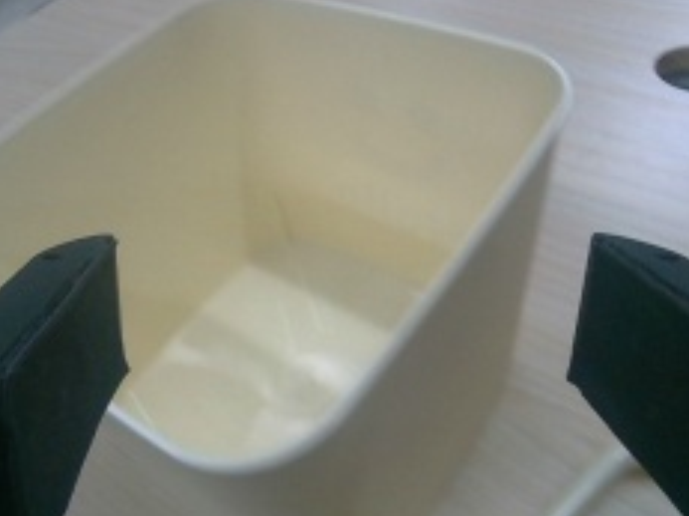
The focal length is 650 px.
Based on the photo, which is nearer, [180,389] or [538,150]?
[538,150]

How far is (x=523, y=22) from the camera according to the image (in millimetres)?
466

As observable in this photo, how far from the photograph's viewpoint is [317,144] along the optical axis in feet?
0.940

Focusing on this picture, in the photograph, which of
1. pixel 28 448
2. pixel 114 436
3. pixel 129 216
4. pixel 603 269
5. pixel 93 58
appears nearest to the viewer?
pixel 28 448

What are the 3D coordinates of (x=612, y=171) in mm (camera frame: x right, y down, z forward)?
(145, -47, 363)

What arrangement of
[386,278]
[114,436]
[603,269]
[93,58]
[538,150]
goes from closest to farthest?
1. [603,269]
2. [538,150]
3. [114,436]
4. [386,278]
5. [93,58]

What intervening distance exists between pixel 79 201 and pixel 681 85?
14.31 inches

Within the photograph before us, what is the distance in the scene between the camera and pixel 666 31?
43.9 cm

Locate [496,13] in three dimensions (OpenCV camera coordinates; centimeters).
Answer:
(11.1, -18.1, 47.9)

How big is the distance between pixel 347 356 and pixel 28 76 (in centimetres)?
39.0

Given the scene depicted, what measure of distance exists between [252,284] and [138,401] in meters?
0.081

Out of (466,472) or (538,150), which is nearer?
(538,150)

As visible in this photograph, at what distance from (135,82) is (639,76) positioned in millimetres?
317

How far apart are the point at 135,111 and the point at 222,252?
0.095 meters

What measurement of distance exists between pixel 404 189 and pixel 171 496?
6.41 inches

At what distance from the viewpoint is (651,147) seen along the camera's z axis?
0.370 metres

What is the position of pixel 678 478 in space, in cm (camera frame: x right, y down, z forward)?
(4.0, 2.6, 8.2)

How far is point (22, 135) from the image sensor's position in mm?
214

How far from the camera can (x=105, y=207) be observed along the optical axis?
25.2 cm

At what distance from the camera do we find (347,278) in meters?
0.332

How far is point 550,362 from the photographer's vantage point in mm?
293

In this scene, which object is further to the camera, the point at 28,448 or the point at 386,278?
the point at 386,278

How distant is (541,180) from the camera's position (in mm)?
202
